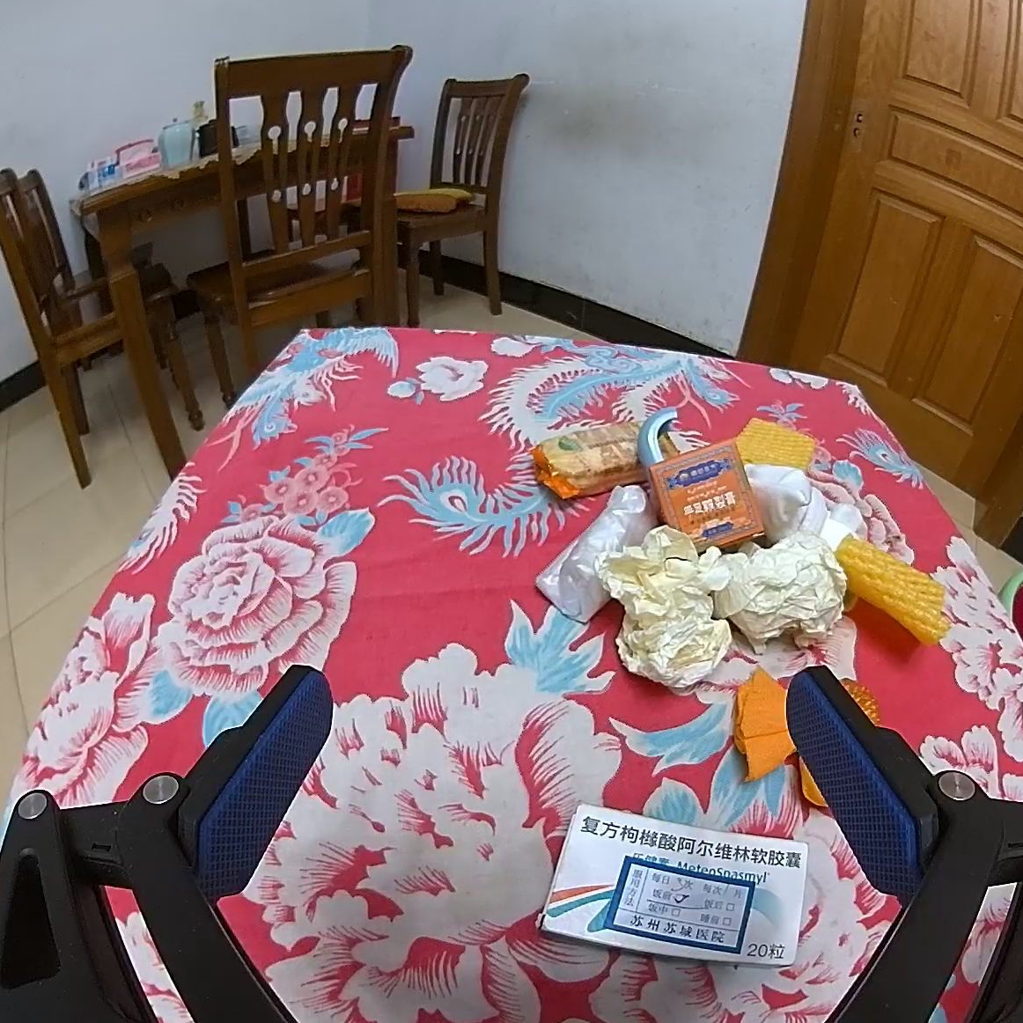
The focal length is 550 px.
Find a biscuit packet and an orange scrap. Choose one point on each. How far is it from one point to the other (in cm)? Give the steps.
Biscuit packet: pixel (585, 459), depth ~ 32.1 cm
Orange scrap: pixel (766, 725), depth ~ 20.3 cm
Offset in the image plane ~ 14.0 cm
Depth offset = 32.1 - 20.3 = 11.8 cm
Distance = sqrt(offset in the image plane**2 + depth offset**2) = sqrt(14.0**2 + 11.8**2) = 18.3 cm
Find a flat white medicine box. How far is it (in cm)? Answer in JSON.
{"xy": [677, 883], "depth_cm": 15.0}
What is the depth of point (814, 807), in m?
0.189
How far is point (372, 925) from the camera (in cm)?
14.2
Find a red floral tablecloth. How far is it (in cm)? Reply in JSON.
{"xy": [366, 578], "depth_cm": 26.2}
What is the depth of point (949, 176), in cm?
99.7
